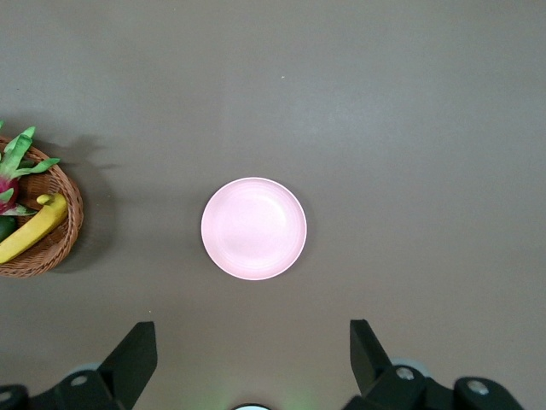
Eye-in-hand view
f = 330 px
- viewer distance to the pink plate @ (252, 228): 63.5 cm
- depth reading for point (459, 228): 64.2 cm
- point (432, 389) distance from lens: 10.1 cm
